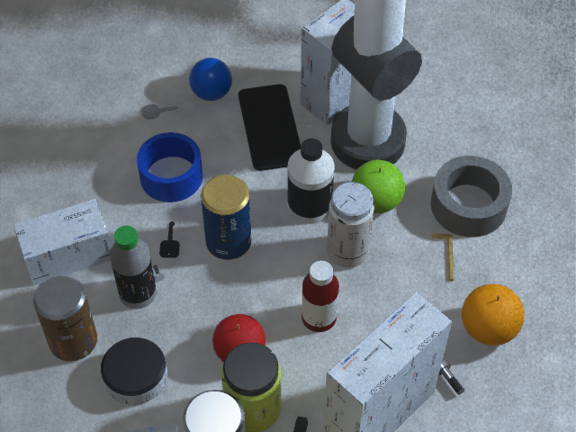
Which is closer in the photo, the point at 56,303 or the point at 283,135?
the point at 56,303

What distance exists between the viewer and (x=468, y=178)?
1.656 metres

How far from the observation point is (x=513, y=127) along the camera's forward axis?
68.21 inches

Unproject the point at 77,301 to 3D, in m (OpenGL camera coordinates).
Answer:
(-0.266, -0.109, -1.412)

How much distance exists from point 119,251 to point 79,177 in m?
0.263

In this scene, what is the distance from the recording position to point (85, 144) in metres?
1.711

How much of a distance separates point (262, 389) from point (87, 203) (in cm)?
39.9

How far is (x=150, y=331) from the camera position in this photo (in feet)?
5.007

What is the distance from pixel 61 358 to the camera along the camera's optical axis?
1493 mm

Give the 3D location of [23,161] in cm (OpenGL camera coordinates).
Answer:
(-40.0, 8.3, -169.2)

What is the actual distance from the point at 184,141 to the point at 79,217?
0.206m

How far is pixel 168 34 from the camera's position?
1842 mm

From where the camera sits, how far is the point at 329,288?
1452 millimetres

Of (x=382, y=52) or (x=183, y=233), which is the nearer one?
(x=382, y=52)

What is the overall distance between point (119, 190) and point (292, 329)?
1.143 feet

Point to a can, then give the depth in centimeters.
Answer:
(134,371), 145.3 centimeters

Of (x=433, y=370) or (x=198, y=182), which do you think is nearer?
(x=433, y=370)

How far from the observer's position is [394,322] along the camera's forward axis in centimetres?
131.5
